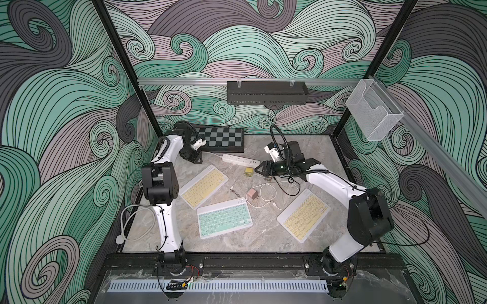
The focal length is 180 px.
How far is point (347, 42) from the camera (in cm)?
84.8
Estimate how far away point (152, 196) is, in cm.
57.9
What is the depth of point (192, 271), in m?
0.72
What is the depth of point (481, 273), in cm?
52.2
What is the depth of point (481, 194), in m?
0.50
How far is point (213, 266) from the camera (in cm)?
76.3
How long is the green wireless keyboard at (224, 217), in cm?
25.3
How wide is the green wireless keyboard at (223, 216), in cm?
13.9
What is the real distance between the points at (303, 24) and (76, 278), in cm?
130.0
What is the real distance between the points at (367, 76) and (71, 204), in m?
1.36
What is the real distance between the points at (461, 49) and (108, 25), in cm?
125.8
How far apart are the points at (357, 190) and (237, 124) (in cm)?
83.5
